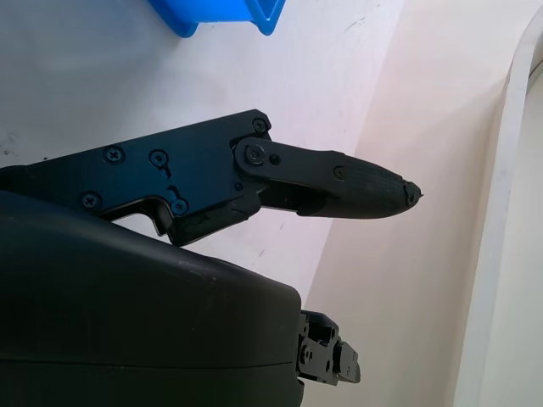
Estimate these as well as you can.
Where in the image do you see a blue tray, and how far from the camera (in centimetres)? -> (221, 13), 19.2 centimeters
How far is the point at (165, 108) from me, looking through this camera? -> 21.7 centimeters.
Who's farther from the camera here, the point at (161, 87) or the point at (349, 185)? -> The point at (161, 87).
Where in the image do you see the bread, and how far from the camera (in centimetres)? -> The camera can't see the bread from here.
